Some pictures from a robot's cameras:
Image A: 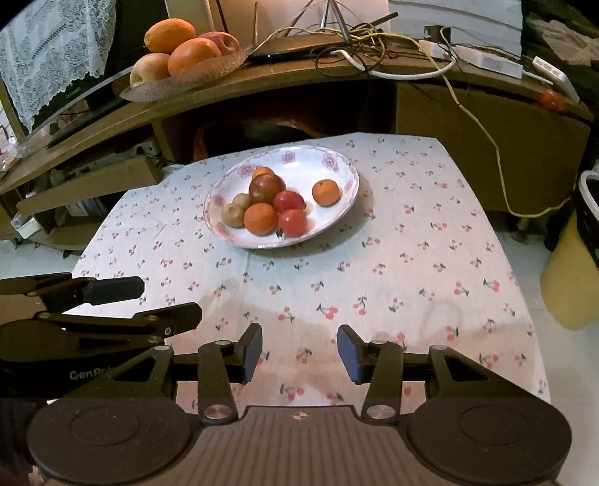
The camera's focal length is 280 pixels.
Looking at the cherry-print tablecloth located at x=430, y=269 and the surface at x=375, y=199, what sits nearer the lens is the cherry-print tablecloth located at x=430, y=269.
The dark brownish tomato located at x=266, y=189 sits 11.7 inches from the camera.
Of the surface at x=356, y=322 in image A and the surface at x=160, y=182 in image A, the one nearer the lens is the surface at x=356, y=322 in image A.
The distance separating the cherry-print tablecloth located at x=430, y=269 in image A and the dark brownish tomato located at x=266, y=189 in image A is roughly 7.5 inches.
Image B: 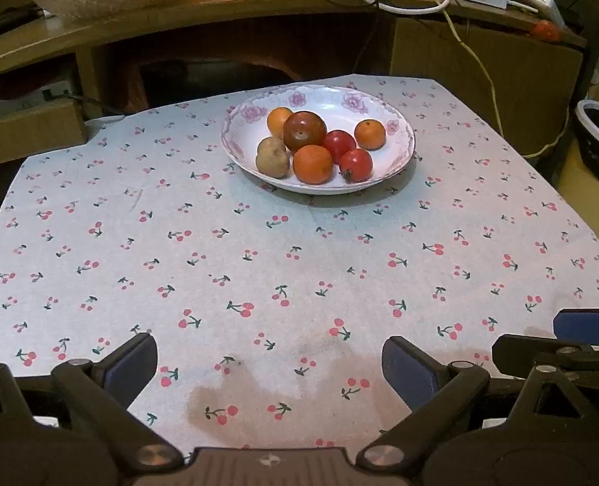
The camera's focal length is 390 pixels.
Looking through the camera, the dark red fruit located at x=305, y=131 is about 13.4 inches away.
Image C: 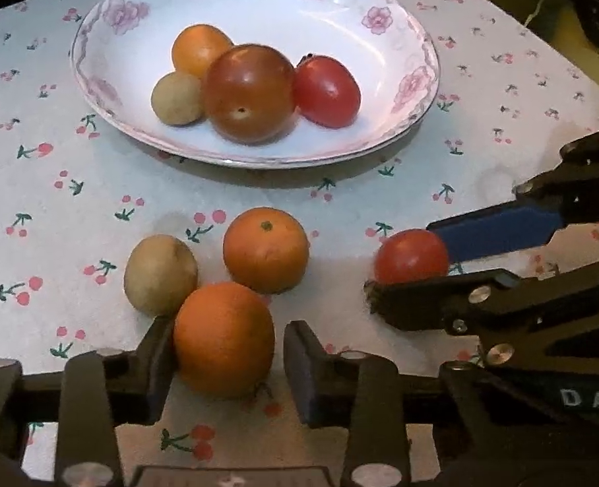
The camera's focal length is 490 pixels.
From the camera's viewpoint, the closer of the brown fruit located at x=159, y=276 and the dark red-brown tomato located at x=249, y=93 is the brown fruit.
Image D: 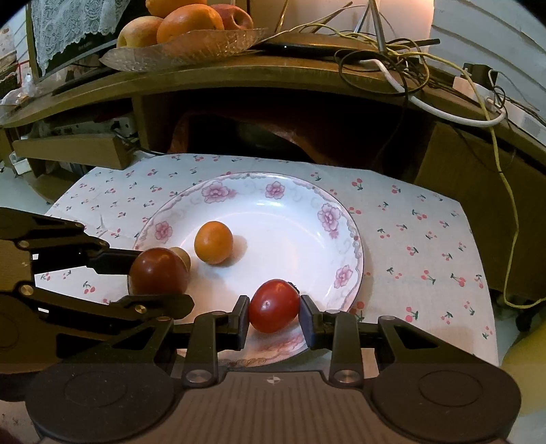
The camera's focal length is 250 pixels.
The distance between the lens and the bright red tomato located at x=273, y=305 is 5.3 inches.
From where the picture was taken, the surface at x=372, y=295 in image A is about 9.4 inches away.
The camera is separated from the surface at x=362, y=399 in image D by 1.8 inches.
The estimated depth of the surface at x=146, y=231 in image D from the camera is 8.0 inches.
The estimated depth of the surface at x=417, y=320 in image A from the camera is 8.5 inches.
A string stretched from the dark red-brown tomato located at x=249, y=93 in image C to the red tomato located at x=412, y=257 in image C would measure 3.6 inches.
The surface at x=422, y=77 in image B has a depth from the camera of 21.0 inches.
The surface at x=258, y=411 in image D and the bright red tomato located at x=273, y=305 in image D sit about 3.6 inches from each other.
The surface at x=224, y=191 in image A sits 13.5 inches from the camera.
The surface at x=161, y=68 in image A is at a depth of 12.6 inches.
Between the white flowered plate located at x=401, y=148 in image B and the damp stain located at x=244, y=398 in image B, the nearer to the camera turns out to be the damp stain.
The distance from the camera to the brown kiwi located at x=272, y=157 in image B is 12.8 inches.
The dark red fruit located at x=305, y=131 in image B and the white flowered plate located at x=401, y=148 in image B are 3.7 inches apart.
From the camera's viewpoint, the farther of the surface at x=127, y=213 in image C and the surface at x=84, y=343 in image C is the surface at x=127, y=213 in image C.
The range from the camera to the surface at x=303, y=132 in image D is 12.9 inches.
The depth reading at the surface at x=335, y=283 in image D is 7.0 inches.
